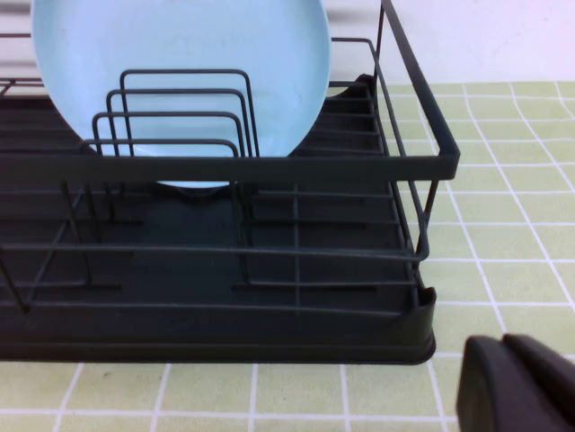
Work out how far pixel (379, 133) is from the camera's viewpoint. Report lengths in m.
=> 0.478
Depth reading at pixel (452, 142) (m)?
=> 0.253
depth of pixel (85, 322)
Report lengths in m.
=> 0.313
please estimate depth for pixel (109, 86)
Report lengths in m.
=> 0.369
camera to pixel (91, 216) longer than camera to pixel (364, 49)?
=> no
